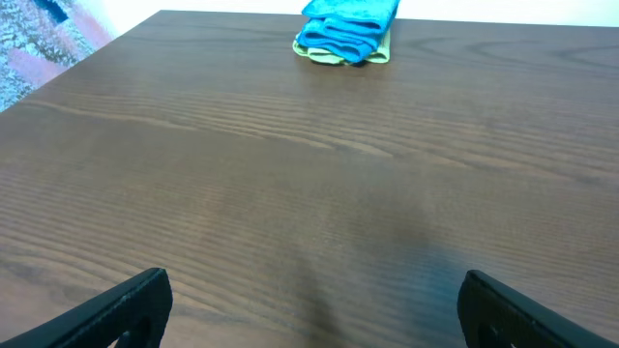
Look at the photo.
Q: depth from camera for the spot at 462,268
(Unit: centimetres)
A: 22.8
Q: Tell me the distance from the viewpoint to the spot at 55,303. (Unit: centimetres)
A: 23.1
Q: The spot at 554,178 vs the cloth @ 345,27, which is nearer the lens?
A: spot at 554,178
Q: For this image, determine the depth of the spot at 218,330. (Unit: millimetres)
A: 211
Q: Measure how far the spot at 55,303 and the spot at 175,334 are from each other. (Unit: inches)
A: 4.0
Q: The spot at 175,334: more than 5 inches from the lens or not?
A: yes
